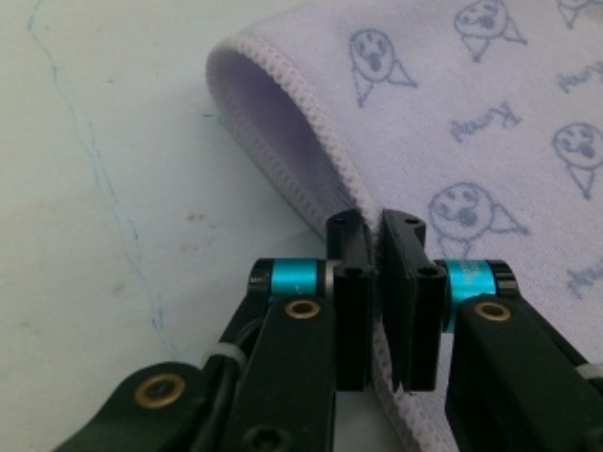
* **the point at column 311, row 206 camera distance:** 9.8 cm
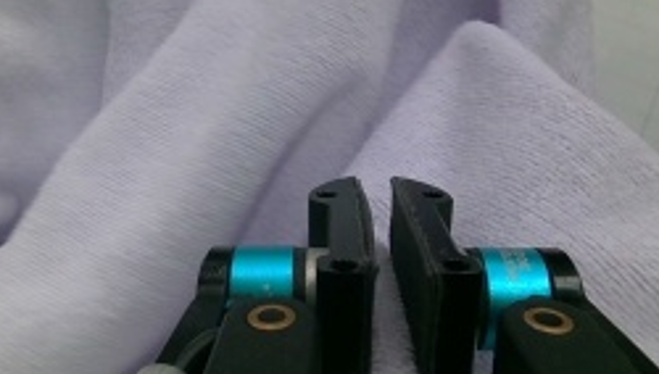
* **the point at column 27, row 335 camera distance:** 11.8 cm
